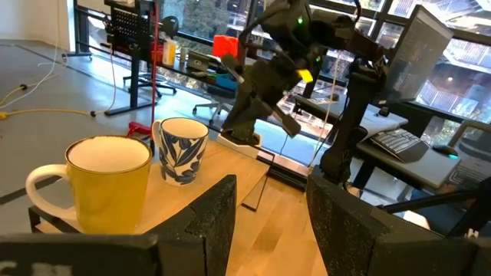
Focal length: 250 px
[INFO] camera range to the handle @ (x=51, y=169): 286 millimeters
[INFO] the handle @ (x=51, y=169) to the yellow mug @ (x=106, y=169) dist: 58 millimeters
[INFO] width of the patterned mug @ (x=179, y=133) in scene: 78 millimeters
